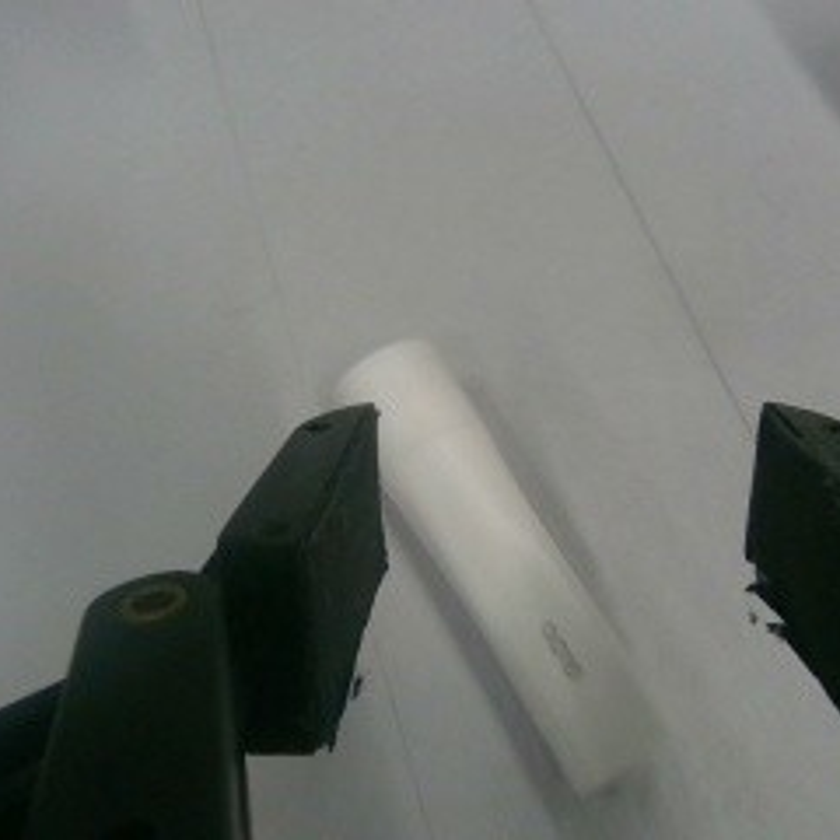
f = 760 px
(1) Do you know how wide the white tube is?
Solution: 0.8 inches
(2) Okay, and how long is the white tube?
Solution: 3.5 inches
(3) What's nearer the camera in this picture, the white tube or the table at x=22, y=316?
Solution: the white tube
